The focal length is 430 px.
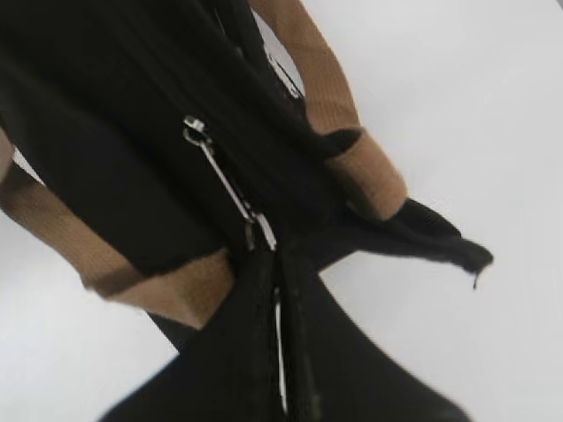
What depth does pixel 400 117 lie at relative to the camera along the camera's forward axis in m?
0.332

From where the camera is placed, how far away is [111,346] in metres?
0.306

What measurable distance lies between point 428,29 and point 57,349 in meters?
0.355

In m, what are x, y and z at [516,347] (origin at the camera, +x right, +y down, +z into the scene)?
(0.188, 0.109, 0.354)

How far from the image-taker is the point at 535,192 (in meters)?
0.351

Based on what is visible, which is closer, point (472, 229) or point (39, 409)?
point (39, 409)

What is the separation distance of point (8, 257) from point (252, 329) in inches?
10.88

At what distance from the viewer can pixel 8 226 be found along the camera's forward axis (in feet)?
0.961

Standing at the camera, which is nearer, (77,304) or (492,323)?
(77,304)

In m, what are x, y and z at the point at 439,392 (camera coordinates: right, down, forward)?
(0.123, 0.141, 0.346)

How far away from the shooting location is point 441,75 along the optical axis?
336mm

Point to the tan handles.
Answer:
[367,173]

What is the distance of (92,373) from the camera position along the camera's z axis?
30.5 centimetres

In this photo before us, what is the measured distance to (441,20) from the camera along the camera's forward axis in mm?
335

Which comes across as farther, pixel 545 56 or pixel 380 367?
pixel 545 56

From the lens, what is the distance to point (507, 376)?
35.4 centimetres

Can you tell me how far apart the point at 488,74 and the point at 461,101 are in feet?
0.103
